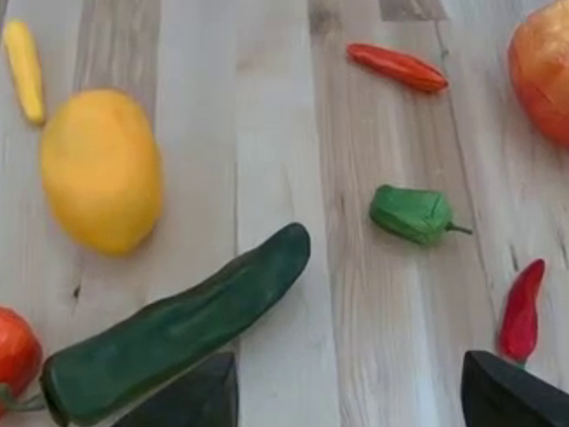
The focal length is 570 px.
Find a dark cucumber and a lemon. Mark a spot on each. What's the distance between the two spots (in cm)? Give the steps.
Dark cucumber: at (179, 321), depth ≈ 23.3 cm
Lemon: at (103, 167), depth ≈ 23.6 cm
Offset across the image ≈ 7.2 cm
Depth offset = 23.6 - 23.3 = 0.3 cm
Total distance = √(offset across the image² + depth offset²) = √(7.2² + 0.3²) = 7.2 cm
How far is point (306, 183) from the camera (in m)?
0.293
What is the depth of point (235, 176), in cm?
29.3
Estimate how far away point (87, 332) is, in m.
0.261
